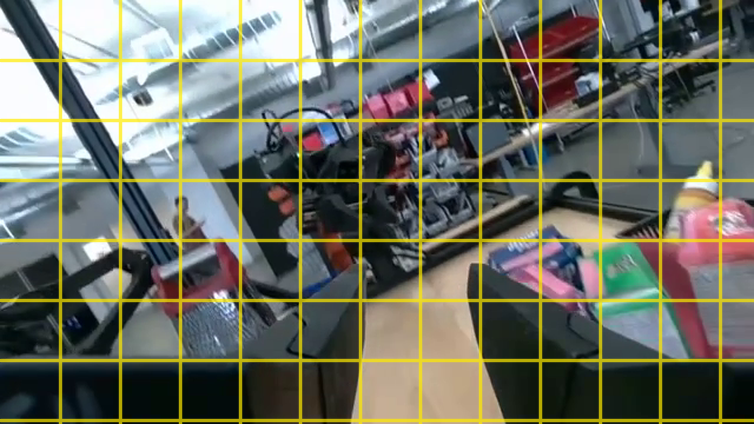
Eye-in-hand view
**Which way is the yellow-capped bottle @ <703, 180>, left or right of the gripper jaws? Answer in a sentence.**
From the hand's current position, the yellow-capped bottle @ <703, 180> is to the right.

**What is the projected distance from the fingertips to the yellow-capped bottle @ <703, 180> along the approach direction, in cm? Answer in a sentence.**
Projected onto the approach axis, the distance from the fingertips to the yellow-capped bottle @ <703, 180> comes to 28.7 cm.

